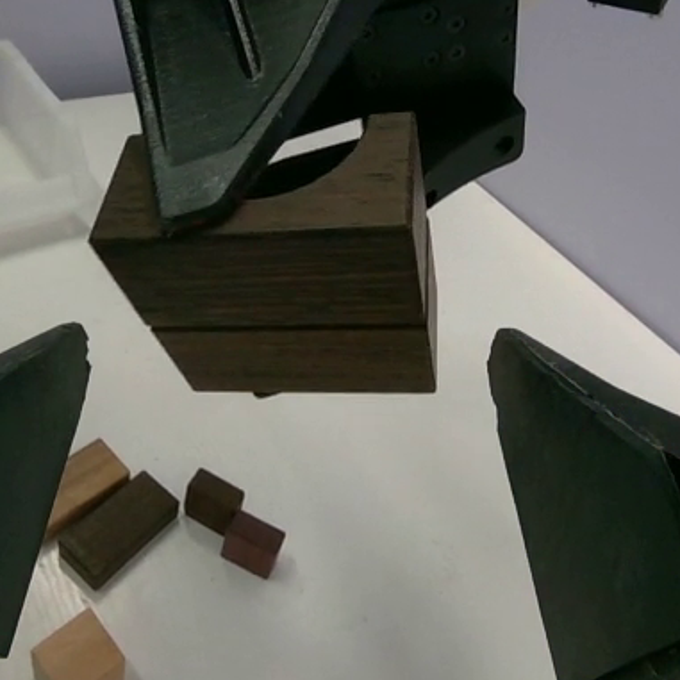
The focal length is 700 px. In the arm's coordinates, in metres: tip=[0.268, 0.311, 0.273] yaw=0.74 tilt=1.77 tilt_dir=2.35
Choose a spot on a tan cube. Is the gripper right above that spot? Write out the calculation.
Tan cube: at (79, 657)
Spot straight below the gripper: (285, 344)
Offset right in the image ~ -0.053 m
Offset up in the image ~ 0.021 m (measured parallel to the ground, though from here the point appears below the landing spot)
Image right, in the arm's axes = (cos(yaw), sin(yaw)) = (cos(0.74), sin(0.74)) = (0.738, 0.674)
Image up, in the arm's axes = (-sin(yaw), cos(yaw)) = (-0.674, 0.738)
Move = offset right * image right + offset up * image up = -0.053 * (0.738, 0.674) + 0.021 * (-0.674, 0.738) = (-0.053, -0.020) m
Goal = tip + move = (0.268, 0.311) + (-0.053, -0.020) = (0.215, 0.291) m
Length of the move = sqrt((-0.053)**2 + (-0.020)**2) = 0.057 m
Lined up (within 0.02 m)? 0.057 >= 0.02, so no
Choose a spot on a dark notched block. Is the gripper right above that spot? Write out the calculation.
Dark notched block: at (100, 545)
Spot straight below the gripper: (285, 344)
Offset right in the image ~ -0.057 m
Offset up in the image ~ 0.080 m (measured parallel to the ground, though from here the point appears below the landing spot)
Image right, in the arm's axes = (cos(yaw), sin(yaw)) = (cos(0.74), sin(0.74)) = (0.738, 0.674)
Image up, in the arm's axes = (-sin(yaw), cos(yaw)) = (-0.674, 0.738)
Move = offset right * image right + offset up * image up = -0.057 * (0.738, 0.674) + 0.080 * (-0.674, 0.738) = (-0.096, 0.021) m
Goal = tip + move = (0.268, 0.311) + (-0.096, 0.021) = (0.172, 0.332) m
Length of the move = sqrt((-0.096)**2 + 0.021**2) = 0.098 m
Lined up (within 0.02 m)? 0.098 >= 0.02, so no
